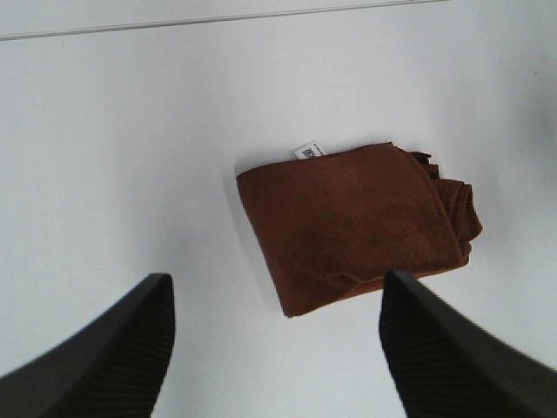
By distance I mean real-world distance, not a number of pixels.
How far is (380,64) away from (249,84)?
124mm

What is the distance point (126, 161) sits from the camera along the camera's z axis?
1.083ft

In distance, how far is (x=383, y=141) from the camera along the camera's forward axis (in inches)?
15.12

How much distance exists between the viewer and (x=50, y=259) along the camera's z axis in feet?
1.020

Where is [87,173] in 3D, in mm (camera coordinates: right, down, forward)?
(-141, -12, 323)

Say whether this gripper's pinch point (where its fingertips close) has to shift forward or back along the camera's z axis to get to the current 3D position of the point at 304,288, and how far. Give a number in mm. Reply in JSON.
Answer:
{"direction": "forward", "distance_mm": 199}

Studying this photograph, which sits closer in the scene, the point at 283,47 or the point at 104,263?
the point at 104,263

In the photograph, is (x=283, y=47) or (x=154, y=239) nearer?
(x=154, y=239)

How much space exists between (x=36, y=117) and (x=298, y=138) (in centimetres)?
20.1

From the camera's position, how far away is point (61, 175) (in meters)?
0.318

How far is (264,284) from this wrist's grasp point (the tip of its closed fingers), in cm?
22.8

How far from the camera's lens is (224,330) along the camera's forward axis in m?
0.334

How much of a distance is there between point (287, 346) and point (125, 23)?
0.936ft

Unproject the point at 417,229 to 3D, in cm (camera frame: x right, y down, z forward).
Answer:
(11.0, 3.1, 33.9)

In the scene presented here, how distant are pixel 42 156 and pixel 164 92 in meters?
0.101

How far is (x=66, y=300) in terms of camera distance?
31.1 cm

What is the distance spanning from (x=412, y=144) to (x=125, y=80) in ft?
0.823

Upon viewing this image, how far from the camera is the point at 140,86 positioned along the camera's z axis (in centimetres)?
33.8

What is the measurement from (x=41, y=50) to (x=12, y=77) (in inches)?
1.13

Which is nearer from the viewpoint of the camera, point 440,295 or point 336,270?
point 336,270

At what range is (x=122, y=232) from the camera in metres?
0.324

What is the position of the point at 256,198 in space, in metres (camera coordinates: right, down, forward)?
(-0.016, 0.006, 0.328)

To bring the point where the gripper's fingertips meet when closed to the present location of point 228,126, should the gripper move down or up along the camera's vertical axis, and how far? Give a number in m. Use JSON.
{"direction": "up", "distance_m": 0.083}

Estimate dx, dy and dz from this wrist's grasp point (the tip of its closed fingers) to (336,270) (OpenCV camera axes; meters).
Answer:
(0.044, 0.028, 0.199)

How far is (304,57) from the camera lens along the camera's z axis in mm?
374
